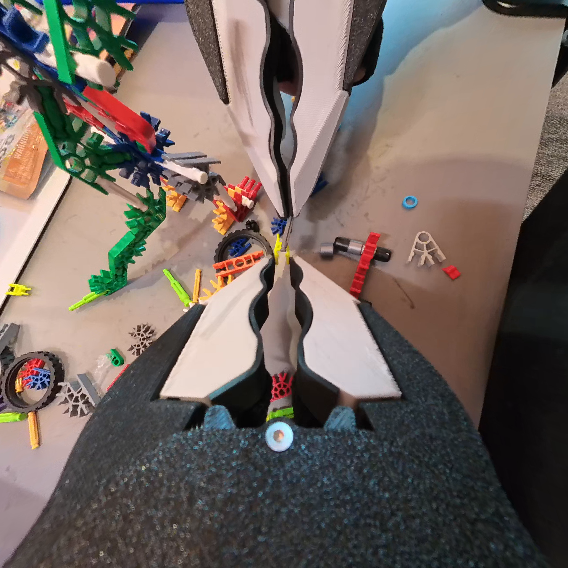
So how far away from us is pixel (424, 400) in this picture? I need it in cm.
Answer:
It's 6.2 cm away.
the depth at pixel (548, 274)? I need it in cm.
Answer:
Approximately 12.8 cm.
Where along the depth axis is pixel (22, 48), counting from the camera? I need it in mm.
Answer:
Close to 78 mm.
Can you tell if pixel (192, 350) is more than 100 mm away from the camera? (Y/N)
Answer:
N
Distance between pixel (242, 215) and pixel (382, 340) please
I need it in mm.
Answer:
Somewhere around 146 mm.
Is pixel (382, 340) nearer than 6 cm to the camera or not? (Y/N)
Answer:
N
